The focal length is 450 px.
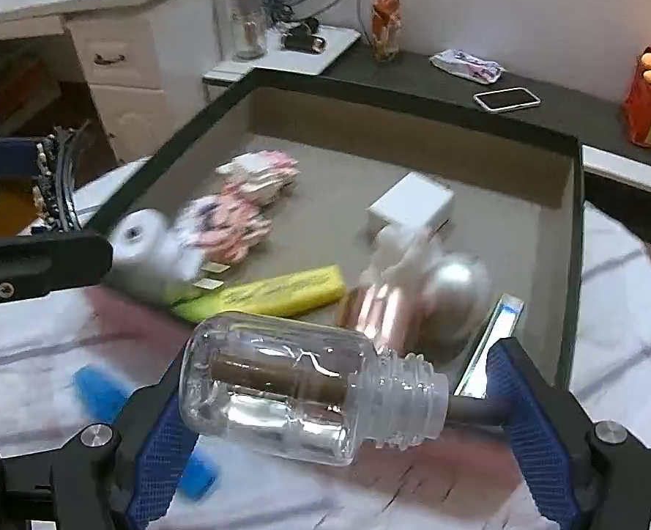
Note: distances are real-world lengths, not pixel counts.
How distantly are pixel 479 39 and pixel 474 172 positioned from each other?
37.98 inches

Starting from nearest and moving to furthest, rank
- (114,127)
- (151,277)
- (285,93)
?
1. (151,277)
2. (285,93)
3. (114,127)

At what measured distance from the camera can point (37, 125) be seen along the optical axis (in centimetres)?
182.8

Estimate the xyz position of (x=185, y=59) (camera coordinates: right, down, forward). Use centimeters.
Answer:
(-35.5, -50.2, 100.5)

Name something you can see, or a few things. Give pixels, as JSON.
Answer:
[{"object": "clear plastic bottle", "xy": [299, 396]}]

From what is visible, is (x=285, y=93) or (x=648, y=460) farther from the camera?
(x=285, y=93)

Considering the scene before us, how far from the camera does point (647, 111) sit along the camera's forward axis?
81.3 centimetres

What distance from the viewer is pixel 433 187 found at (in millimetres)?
299

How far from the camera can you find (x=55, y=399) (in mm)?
235

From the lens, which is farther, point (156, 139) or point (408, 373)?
point (156, 139)

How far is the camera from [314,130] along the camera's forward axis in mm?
374

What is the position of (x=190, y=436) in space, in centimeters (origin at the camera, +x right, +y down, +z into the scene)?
(-3.2, 4.0, 9.7)

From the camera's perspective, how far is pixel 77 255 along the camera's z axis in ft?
0.410

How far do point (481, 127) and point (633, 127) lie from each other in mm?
900

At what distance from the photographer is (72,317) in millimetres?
274

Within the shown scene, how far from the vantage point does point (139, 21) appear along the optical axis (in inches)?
33.07

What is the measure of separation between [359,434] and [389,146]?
300 millimetres

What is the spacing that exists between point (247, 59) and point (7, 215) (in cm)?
113.4
